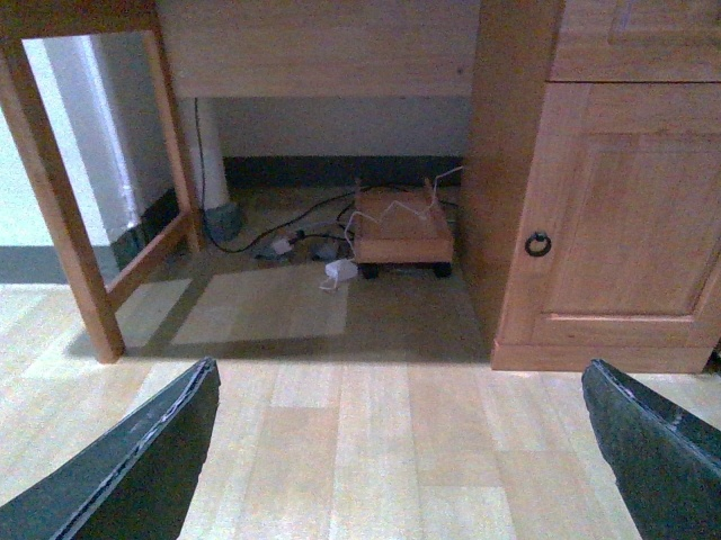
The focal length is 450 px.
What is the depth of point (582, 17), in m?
0.582
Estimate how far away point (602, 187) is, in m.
0.696
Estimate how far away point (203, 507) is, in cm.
64.6
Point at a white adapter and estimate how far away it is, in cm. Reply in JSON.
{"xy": [341, 270], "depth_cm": 116.7}
